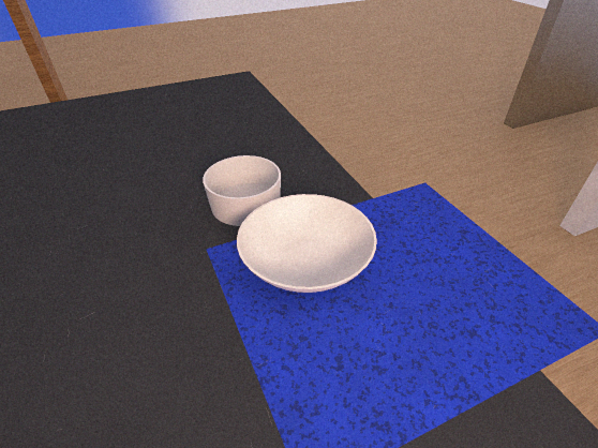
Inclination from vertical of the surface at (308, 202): 29 degrees
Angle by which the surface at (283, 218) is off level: 47 degrees
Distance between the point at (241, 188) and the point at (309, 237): 16.5 centimeters
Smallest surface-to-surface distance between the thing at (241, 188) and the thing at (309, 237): 1.2 centimeters
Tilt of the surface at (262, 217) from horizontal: 59 degrees
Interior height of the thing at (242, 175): 4.9 centimeters
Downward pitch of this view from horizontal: 41 degrees
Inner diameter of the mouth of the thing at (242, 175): 11.0 centimeters
